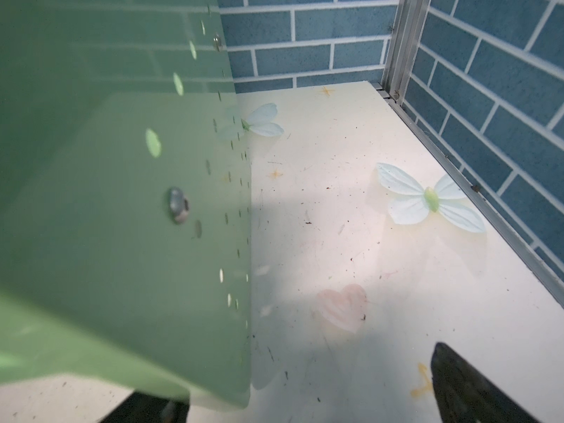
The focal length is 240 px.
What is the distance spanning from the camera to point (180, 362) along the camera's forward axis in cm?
6.9

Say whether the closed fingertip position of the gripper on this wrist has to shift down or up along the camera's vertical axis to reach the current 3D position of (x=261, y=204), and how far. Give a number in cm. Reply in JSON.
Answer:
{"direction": "up", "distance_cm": 6.0}

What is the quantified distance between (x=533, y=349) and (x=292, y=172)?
237 millimetres

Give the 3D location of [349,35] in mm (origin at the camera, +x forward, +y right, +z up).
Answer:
(379, 110, 260)

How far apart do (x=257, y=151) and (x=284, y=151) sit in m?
0.033

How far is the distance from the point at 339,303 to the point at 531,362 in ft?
0.417

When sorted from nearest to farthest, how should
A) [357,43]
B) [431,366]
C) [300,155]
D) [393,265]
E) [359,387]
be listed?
[431,366]
[359,387]
[393,265]
[300,155]
[357,43]

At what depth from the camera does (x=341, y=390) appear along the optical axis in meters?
0.135

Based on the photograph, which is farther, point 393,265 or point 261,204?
point 261,204

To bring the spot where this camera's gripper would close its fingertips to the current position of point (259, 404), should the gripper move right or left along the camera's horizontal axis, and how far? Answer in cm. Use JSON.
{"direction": "left", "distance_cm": 2.2}

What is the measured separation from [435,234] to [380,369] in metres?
0.122

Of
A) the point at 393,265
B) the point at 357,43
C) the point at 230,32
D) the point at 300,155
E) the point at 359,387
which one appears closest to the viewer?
the point at 359,387

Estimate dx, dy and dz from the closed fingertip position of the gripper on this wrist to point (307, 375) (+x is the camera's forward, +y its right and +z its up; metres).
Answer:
(0.050, 0.006, -0.040)

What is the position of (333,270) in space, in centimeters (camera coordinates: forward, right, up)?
(18.5, 4.2, -4.4)

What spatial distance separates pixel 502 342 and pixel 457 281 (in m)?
0.044

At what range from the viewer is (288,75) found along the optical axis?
408mm

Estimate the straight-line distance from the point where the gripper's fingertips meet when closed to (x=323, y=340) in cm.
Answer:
6.9

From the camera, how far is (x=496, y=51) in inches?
9.53

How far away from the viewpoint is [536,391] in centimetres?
12.3

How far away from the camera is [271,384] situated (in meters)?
0.141

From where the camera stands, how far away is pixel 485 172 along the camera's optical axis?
27.5 centimetres

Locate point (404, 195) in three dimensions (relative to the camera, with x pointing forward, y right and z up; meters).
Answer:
(0.231, 0.126, 0.015)

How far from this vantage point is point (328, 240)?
0.666 feet

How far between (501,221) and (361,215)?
18.5 cm

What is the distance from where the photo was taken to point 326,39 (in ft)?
1.243

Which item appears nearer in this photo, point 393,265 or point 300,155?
point 393,265

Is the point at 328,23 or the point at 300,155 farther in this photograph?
the point at 328,23
